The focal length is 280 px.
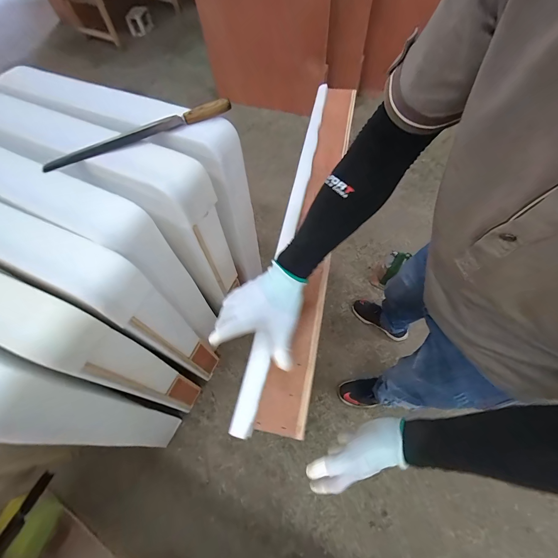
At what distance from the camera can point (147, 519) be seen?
1.003 m

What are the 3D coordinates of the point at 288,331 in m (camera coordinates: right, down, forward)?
(0.013, 0.074, 0.393)

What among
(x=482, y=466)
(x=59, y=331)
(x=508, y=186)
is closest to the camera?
(x=508, y=186)

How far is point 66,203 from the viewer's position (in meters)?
0.623

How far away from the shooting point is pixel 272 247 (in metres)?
1.552

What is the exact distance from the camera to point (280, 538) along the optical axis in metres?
0.980

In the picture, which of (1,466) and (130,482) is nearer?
(1,466)

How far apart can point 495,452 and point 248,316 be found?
1.093ft

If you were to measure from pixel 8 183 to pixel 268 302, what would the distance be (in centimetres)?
70.7

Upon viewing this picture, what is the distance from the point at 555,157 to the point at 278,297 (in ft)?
0.998

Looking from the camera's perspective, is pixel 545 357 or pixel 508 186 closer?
pixel 508 186

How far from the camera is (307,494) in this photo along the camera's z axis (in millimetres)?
1048

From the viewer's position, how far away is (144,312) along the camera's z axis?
651 millimetres

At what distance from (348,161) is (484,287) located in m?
0.218

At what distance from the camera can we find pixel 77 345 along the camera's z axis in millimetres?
512

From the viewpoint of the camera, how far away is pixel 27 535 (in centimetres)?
81.4

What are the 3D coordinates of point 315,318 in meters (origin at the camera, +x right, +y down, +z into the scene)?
(0.061, 0.066, 0.465)

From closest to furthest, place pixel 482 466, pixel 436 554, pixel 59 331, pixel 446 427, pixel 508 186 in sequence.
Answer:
1. pixel 508 186
2. pixel 482 466
3. pixel 446 427
4. pixel 59 331
5. pixel 436 554

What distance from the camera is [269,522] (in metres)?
1.010

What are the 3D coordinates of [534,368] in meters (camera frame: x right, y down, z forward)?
(0.326, 0.115, 0.353)

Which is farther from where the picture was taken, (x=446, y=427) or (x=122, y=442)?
(x=122, y=442)

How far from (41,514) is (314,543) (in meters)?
0.884

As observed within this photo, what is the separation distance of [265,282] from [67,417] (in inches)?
20.41
